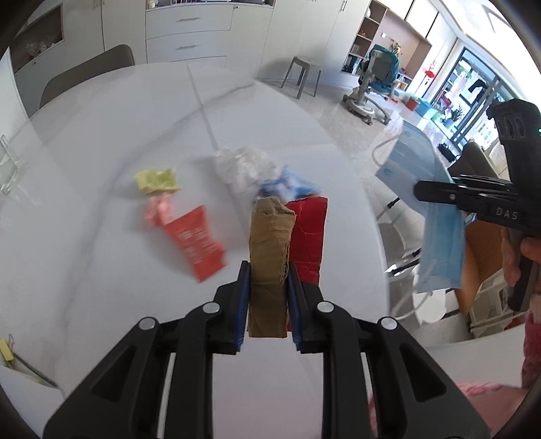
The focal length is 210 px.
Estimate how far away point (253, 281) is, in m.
0.104
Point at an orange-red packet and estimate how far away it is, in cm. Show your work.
Location: (190, 230)
Edges: (183, 215), (214, 273)
Span in the image = sqrt((214 - 183)^2 + (273 - 215)^2) = 66 px
True span ≈ 7.9 cm
Depth = focal length * true span / span in the image = 210 * 7.9 / 66 = 25.1 cm
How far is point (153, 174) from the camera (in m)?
0.259
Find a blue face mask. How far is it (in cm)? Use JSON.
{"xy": [412, 160], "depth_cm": 15.3}
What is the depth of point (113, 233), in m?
0.229
